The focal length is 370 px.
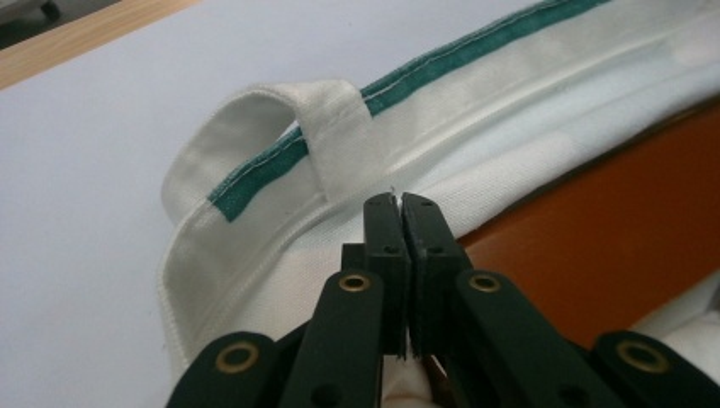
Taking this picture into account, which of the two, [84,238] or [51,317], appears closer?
[51,317]

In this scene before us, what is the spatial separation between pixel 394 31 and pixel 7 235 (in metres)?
0.259

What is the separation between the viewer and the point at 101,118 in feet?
0.761

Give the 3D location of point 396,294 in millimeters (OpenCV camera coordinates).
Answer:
(8, 20, 80)

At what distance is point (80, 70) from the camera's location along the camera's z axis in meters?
0.259

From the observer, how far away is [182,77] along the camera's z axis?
24.8cm

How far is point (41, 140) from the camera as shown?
0.738ft

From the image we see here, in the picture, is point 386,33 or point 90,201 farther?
point 386,33

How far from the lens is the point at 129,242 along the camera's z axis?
0.184 meters

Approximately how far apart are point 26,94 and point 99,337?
195 millimetres

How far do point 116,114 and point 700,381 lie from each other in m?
0.284

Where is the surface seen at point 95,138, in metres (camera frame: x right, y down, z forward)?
(-0.161, -0.040, 0.223)

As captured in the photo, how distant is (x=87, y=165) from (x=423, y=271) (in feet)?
0.725

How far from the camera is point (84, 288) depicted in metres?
0.173

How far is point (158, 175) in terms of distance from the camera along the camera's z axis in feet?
0.671

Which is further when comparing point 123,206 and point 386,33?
point 386,33

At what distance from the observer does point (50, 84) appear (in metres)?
0.252
